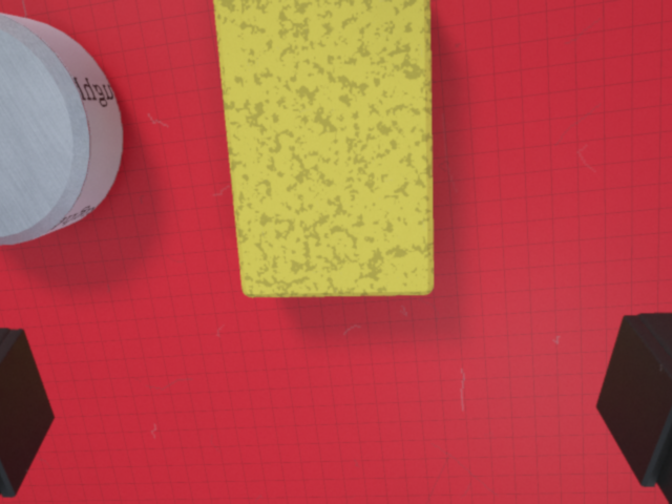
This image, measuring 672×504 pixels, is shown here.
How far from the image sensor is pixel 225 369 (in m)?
0.256

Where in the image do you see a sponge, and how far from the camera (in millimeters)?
[330, 144], 194 millimeters

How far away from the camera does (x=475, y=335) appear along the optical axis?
241mm

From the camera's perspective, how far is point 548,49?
211 millimetres

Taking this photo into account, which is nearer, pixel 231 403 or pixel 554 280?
pixel 554 280

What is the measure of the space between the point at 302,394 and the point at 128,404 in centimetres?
8.3

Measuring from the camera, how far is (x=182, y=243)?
0.243m

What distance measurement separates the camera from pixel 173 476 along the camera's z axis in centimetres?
27.4

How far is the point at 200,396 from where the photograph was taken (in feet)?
0.858

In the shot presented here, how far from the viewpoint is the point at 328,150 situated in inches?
7.68

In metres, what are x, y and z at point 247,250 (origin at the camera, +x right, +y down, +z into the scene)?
(-0.032, -0.001, 0.207)

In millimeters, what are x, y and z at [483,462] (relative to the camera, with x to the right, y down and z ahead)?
(63, 91, 255)

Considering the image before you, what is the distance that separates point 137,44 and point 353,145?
0.100m

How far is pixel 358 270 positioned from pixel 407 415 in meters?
0.084

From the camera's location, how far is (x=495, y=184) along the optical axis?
0.225 metres

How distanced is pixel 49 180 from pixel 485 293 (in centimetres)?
17.1
